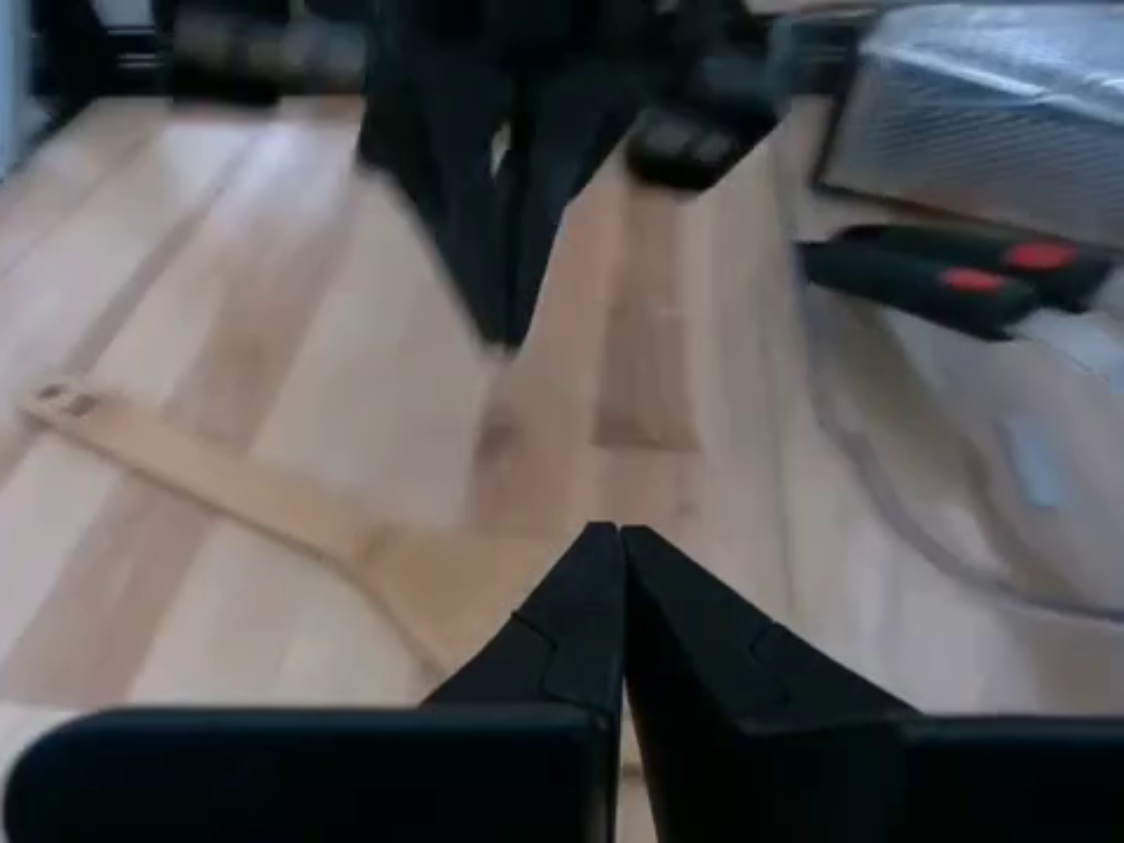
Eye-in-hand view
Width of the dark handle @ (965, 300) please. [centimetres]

That'd be about 2.0 cm.

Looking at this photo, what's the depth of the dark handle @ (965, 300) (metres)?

Depth: 0.245 m.

